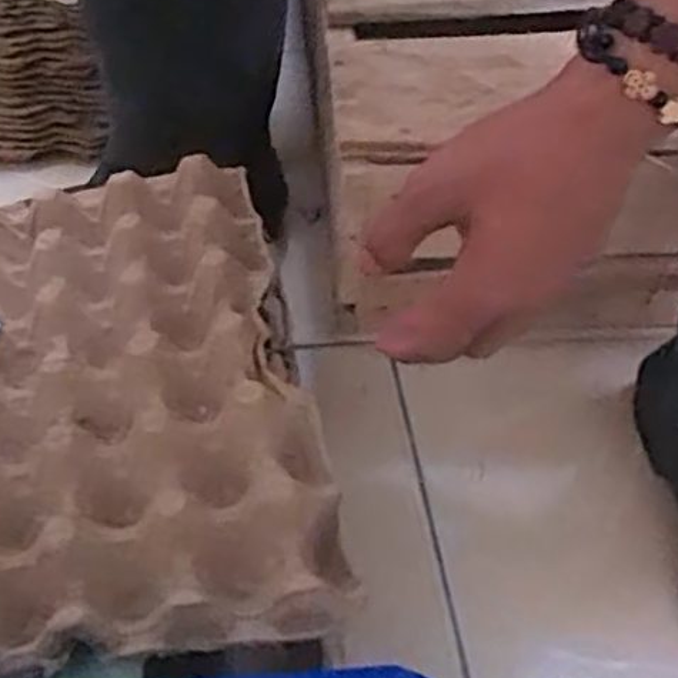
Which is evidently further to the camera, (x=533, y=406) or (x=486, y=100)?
(x=533, y=406)

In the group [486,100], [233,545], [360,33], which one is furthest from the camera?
[360,33]

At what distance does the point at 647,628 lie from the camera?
59.6cm

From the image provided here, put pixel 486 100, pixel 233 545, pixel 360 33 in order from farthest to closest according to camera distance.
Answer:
pixel 360 33 → pixel 486 100 → pixel 233 545

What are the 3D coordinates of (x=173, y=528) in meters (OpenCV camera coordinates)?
(-0.078, 0.087, 0.417)

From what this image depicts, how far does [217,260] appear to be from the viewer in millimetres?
498

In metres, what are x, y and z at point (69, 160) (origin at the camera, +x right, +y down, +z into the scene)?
(-0.264, -0.174, 0.815)

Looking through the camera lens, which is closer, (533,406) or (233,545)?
(233,545)

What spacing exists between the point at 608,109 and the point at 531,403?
16.12 inches

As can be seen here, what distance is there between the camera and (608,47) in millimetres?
322

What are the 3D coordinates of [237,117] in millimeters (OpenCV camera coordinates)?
(-75, -165, 630)

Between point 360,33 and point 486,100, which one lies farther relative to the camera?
point 360,33

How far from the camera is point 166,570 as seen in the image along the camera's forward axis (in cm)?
41.1

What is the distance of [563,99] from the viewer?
1.110 ft

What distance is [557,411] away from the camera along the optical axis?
0.704m

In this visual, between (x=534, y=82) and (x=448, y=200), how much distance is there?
0.271 m

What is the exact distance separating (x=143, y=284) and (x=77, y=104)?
1.145 feet

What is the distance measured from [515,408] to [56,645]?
42.7 cm

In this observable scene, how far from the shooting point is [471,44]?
2.054ft

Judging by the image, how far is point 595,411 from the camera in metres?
0.697

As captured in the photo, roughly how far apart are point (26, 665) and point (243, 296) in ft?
0.715

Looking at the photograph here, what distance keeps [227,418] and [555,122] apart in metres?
0.221

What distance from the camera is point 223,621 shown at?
0.392 m
